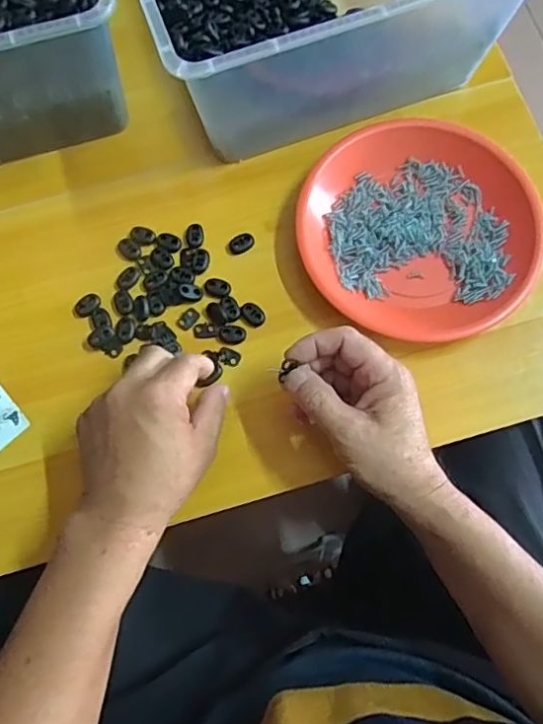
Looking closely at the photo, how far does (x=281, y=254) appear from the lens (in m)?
0.48

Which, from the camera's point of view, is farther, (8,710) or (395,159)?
(395,159)

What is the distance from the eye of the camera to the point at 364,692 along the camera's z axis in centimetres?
37.0

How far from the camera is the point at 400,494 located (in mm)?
372

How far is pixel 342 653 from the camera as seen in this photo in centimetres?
43.4

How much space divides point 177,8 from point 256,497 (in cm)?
43.2

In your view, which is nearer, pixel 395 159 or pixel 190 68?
pixel 190 68

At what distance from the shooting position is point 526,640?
0.36 m

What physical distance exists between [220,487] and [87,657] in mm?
140

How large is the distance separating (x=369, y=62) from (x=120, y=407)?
0.33 m

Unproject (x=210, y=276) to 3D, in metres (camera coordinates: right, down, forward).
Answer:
(-0.051, -0.071, 0.473)

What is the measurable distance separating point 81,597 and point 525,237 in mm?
410

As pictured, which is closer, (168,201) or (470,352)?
(470,352)

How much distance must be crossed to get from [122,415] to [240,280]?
16.4 cm

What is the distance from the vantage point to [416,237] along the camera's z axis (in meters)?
0.47

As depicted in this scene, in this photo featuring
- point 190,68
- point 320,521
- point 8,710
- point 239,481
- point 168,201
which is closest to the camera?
point 8,710

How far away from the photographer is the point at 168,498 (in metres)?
0.36

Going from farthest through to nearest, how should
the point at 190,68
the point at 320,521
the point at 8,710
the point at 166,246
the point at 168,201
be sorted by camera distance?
the point at 320,521 > the point at 168,201 > the point at 166,246 > the point at 190,68 > the point at 8,710

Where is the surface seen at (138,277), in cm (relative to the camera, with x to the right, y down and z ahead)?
(-11.1, -7.1, 47.3)

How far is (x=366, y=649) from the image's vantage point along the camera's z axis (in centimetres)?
43.8

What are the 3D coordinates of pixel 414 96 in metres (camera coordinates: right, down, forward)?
(0.125, -0.233, 0.488)

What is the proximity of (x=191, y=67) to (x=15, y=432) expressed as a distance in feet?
0.99

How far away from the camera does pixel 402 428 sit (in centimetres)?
37.1
